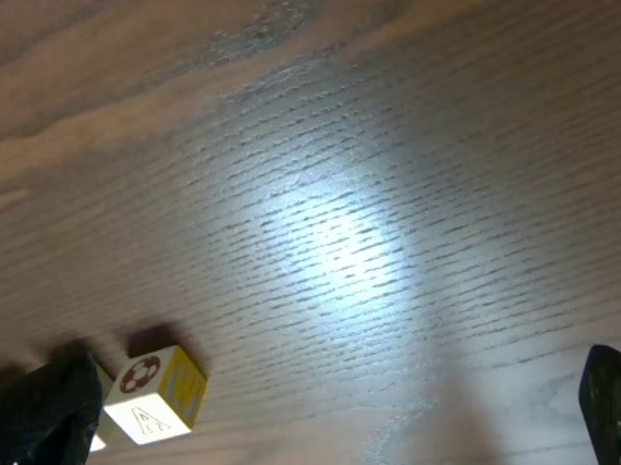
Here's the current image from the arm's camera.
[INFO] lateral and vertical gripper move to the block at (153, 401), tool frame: Left: 7.9 cm and down: 9.4 cm.
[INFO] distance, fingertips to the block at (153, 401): 15.1 cm.
